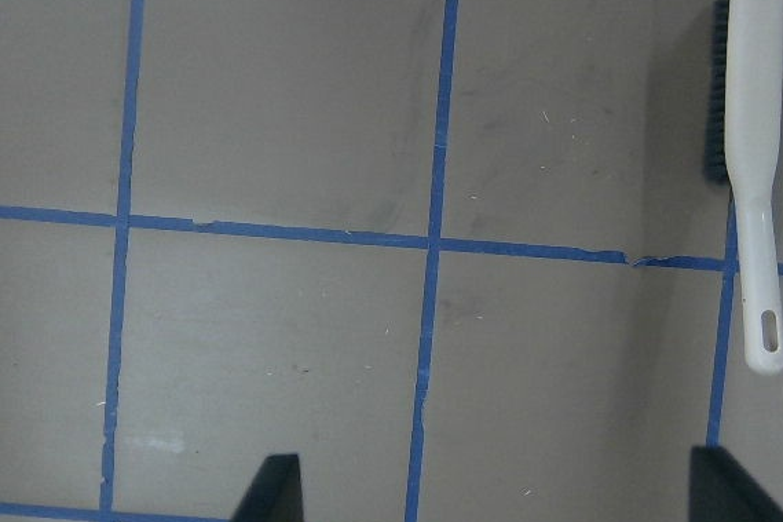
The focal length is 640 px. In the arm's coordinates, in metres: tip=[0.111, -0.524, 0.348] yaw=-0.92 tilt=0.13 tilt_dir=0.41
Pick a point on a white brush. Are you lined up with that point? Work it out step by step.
White brush: pixel (757, 26)
Spot straight below the gripper: (449, 318)
Error right in the image ≈ 0.218 m
Error up in the image ≈ 0.206 m
Image right, in the arm's axes = (cos(yaw), sin(yaw)) = (cos(-0.92), sin(-0.92)) = (0.606, -0.796)
Image up, in the arm's axes = (-sin(yaw), cos(yaw)) = (0.796, 0.606)
Move = error right × image right + error up × image up = 0.218 × (0.606, -0.796) + 0.206 × (0.796, 0.606) = (0.296, -0.049) m
Goal = tip + move = (0.111, -0.524) + (0.296, -0.049) = (0.407, -0.573) m
Length of the move = √(0.296² + (-0.049)²) = 0.300 m
Lined up (within 0.02 m)? 0.300 ≥ 0.02, so no
